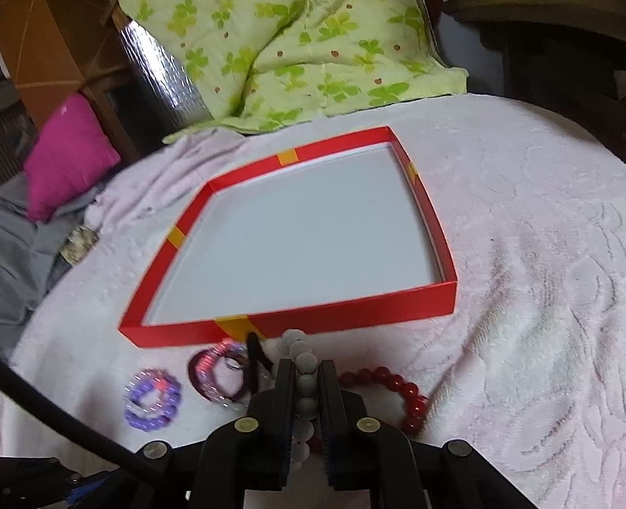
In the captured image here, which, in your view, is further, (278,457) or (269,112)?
(269,112)

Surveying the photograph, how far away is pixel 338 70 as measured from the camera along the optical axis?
67.5 centimetres

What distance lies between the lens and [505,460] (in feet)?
0.307

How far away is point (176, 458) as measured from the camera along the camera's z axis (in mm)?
59

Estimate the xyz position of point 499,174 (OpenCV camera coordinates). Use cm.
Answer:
(19.6, -9.0, 26.1)

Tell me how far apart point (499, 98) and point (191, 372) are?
0.691 metres

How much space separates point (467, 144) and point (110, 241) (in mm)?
685

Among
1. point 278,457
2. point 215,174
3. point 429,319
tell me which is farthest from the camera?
point 215,174

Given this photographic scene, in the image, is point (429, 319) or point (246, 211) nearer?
point (429, 319)

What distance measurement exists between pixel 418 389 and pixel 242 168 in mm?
360

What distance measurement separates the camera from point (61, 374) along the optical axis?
0.836 ft

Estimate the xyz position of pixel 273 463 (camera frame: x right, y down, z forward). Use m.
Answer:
(-0.010, 0.053, 0.062)

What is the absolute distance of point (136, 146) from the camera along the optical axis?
89.2 cm

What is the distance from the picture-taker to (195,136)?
597mm

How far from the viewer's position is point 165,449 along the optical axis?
0.191 feet

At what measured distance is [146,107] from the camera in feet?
3.055

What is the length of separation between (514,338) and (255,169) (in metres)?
0.364

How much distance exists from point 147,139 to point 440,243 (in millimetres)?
1130

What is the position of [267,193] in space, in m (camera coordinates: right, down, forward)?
(-0.055, -0.076, 0.358)

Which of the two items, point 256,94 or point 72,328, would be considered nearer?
point 72,328

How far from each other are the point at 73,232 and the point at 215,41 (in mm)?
699

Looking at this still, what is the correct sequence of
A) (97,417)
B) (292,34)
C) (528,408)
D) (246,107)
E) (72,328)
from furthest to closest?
(246,107)
(292,34)
(72,328)
(97,417)
(528,408)

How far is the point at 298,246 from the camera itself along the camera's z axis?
0.840 ft
